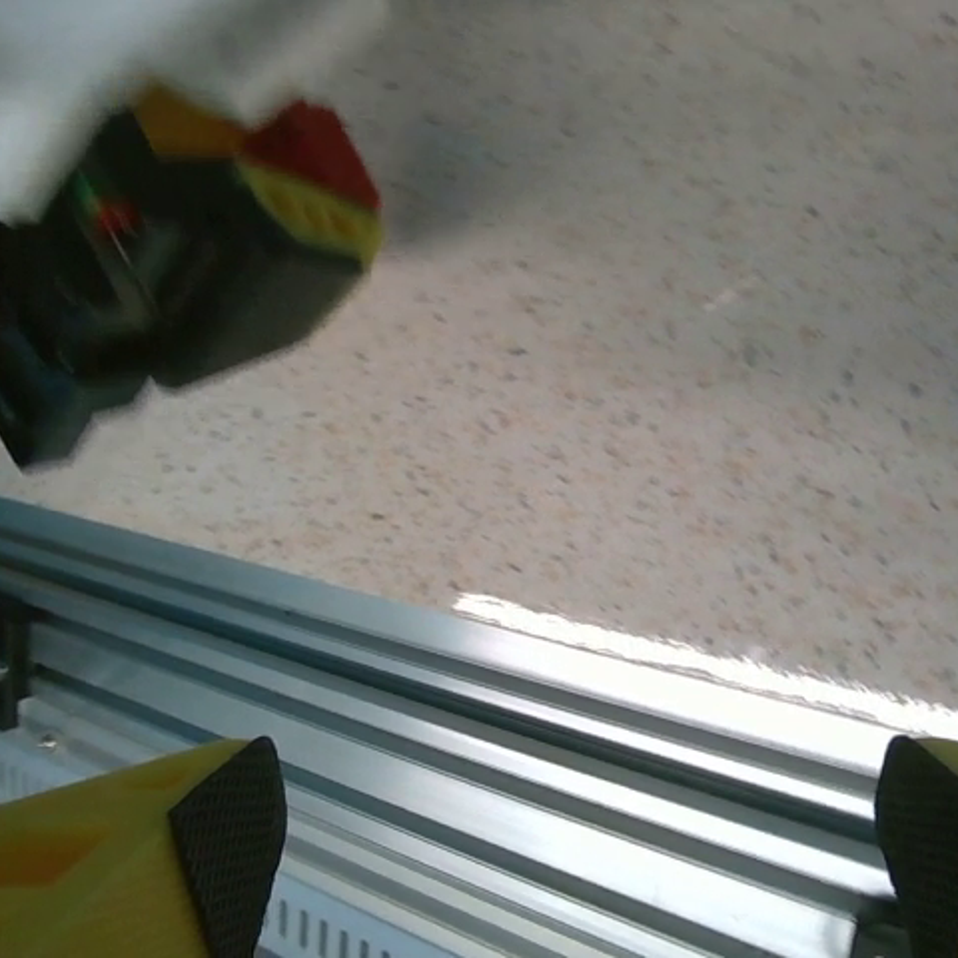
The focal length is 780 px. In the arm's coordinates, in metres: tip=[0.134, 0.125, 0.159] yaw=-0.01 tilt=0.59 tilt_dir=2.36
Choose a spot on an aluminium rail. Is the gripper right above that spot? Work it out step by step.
Aluminium rail: pixel (525, 701)
Where the gripper would land: (800, 574)
Offset right in the image ≈ -0.095 m
Offset up in the image ≈ -0.052 m
Image right, in the arm's axes = (cos(yaw), sin(yaw)) = (cos(-0.01), sin(-0.01)) = (1.000, -0.010)
Image up, in the arm's axes = (-sin(yaw), cos(yaw)) = (0.010, 1.000)
Move = offset right · image right + offset up · image up = -0.095 · (1.000, -0.010) + (-0.052) · (0.010, 1.000) = (-0.096, -0.051) m
Goal = tip + move = (0.134, 0.125) + (-0.096, -0.051) = (0.038, 0.074) m
Length of the move = √((-0.096)² + (-0.051)²) = 0.109 m
Lined up (within 0.02 m)? 0.109 ≥ 0.02, so no
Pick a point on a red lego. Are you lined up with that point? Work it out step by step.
Red lego: pixel (316, 142)
Where the gripper would land: (800, 574)
Offset right in the image ≈ -0.109 m
Offset up in the image ≈ 0.118 m
Image right, in the arm's axes = (cos(yaw), sin(yaw)) = (cos(-0.01), sin(-0.01)) = (1.000, -0.010)
Image up, in the arm's axes = (-sin(yaw), cos(yaw)) = (0.010, 1.000)
Move = offset right · image right + offset up · image up = -0.109 · (1.000, -0.010) + 0.118 · (0.010, 1.000) = (-0.108, 0.119) m
Goal = tip + move = (0.134, 0.125) + (-0.108, 0.119) = (0.026, 0.244) m
Length of the move = √((-0.108)² + 0.119²) = 0.161 m
Lined up (within 0.02 m)? 0.161 ≥ 0.02, so no
